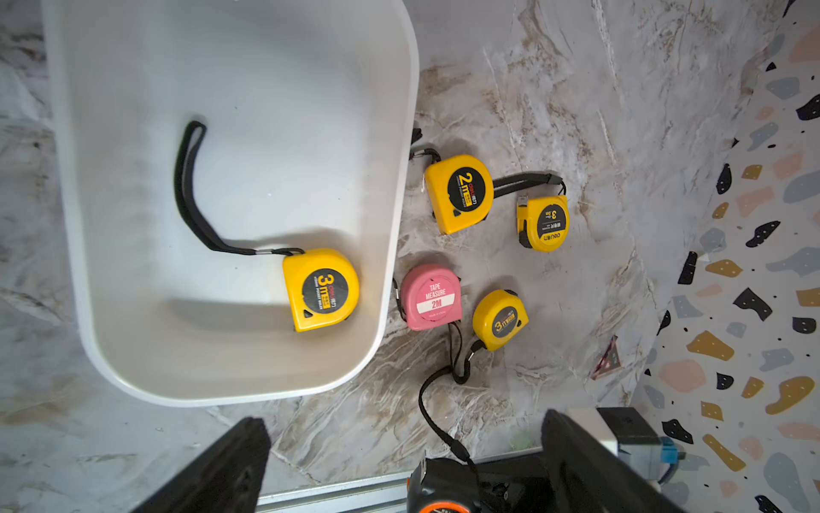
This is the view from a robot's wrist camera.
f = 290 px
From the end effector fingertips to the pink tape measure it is 178mm.
